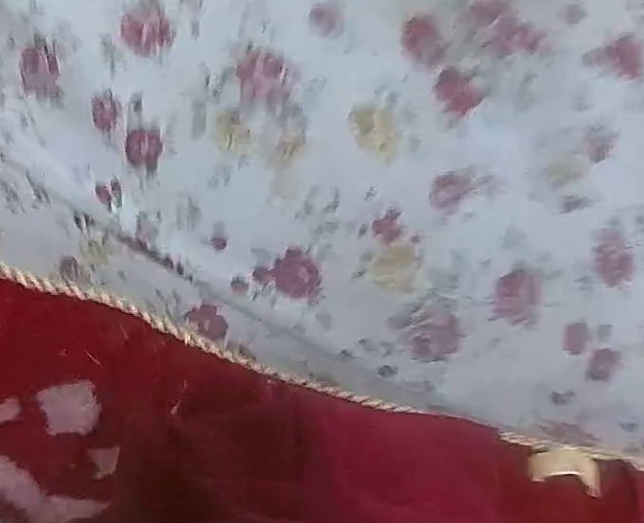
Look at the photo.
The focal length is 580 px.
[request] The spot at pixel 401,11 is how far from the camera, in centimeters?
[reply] 26.9 cm
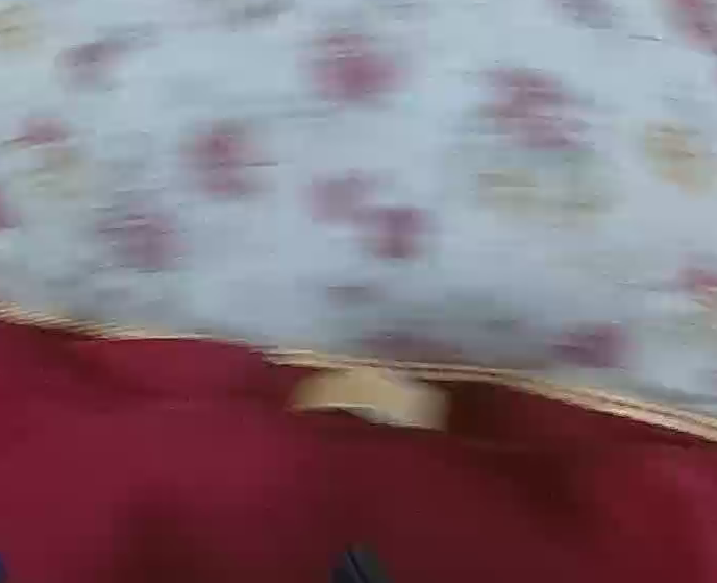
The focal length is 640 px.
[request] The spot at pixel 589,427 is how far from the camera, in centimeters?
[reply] 23.6 cm
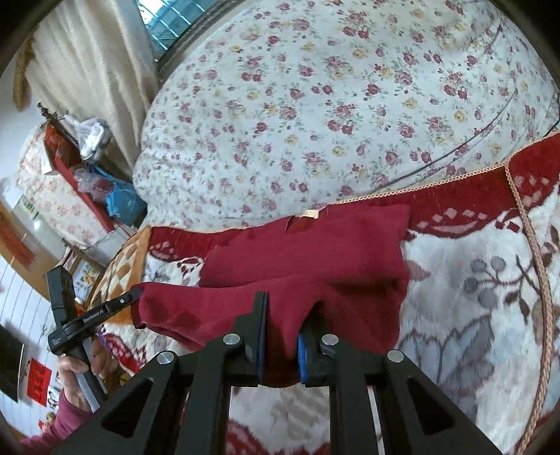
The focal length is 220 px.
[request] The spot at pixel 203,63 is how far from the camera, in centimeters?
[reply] 40.2 cm
